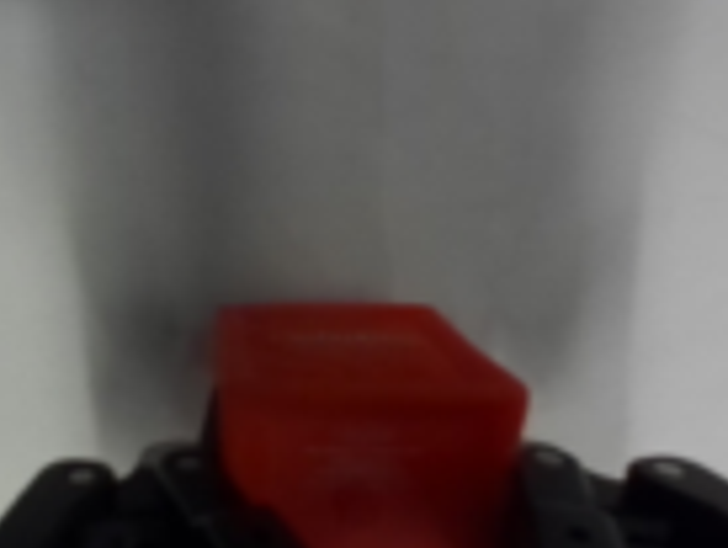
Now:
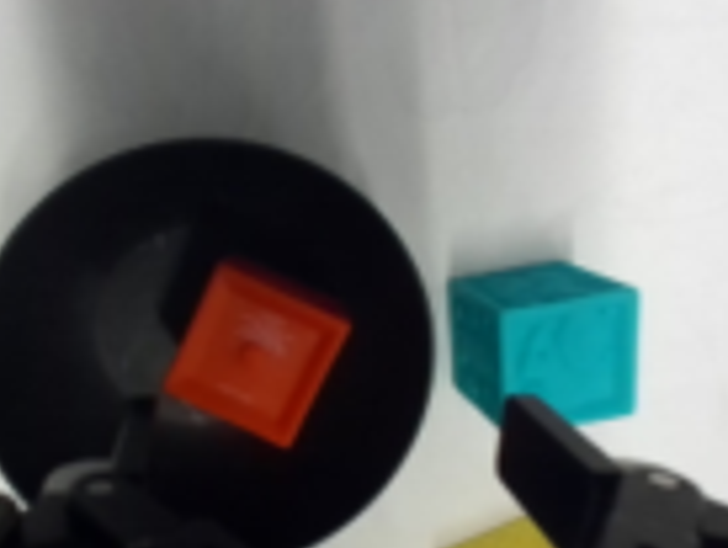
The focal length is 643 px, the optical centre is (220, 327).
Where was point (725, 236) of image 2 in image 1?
out of view
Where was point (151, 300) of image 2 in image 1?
out of view
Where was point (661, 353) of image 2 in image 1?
out of view
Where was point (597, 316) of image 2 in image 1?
out of view
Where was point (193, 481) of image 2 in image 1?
out of view
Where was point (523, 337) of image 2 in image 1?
out of view
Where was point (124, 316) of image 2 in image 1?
out of view
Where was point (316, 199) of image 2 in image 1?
out of view
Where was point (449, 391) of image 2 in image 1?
out of view
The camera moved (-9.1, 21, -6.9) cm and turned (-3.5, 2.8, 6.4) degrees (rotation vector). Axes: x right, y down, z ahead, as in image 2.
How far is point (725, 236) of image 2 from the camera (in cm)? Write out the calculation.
Match in image 1: out of view, so can't triangulate
Depth: about 29.6 cm
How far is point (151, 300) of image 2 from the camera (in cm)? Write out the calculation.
Match in image 1: out of view, so can't triangulate
Depth: about 28.7 cm
